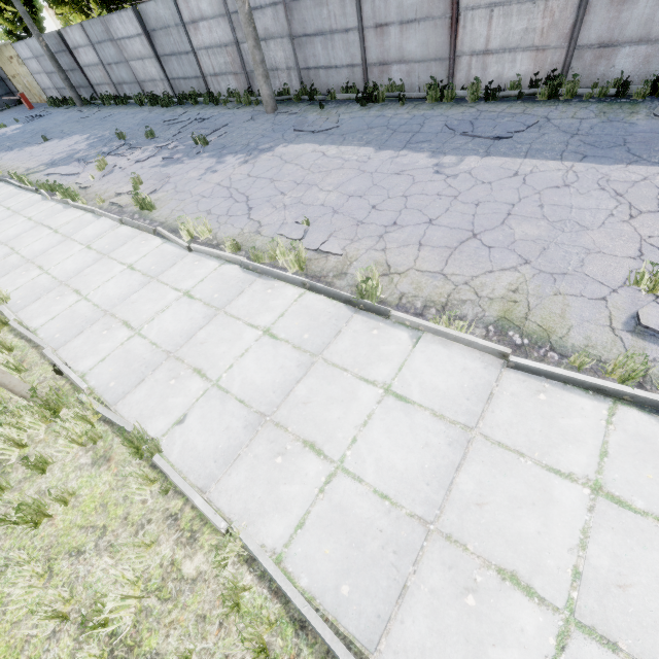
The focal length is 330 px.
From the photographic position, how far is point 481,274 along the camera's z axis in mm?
4785

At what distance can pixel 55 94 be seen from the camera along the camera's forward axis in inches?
1009

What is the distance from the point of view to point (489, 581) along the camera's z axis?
100 inches

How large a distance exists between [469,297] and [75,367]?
5.91 meters

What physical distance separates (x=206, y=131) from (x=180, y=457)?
42.6ft

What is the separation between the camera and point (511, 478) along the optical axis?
298 centimetres

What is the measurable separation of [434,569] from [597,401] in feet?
7.56

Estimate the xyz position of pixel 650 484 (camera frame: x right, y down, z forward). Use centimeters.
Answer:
(269, 130, 277)

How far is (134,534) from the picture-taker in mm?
3248

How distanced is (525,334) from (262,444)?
132 inches

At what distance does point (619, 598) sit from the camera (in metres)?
2.34

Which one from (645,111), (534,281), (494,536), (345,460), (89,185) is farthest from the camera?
(89,185)

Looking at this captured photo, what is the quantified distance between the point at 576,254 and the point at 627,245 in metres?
0.69

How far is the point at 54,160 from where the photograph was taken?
13969 millimetres

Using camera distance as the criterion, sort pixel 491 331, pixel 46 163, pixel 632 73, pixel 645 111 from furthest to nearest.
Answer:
pixel 46 163 → pixel 632 73 → pixel 645 111 → pixel 491 331

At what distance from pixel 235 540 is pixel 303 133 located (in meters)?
11.0

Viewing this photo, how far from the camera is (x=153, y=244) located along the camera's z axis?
7.24 meters

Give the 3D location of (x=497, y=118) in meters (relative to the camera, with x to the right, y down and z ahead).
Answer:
(4.30, -5.37, 8.41)

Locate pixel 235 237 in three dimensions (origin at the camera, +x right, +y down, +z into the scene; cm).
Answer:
(-195, -190, 680)

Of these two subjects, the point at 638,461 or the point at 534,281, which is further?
the point at 534,281

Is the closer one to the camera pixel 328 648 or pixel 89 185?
pixel 328 648

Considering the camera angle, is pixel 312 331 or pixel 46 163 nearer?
pixel 312 331

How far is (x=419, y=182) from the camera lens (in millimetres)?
6930
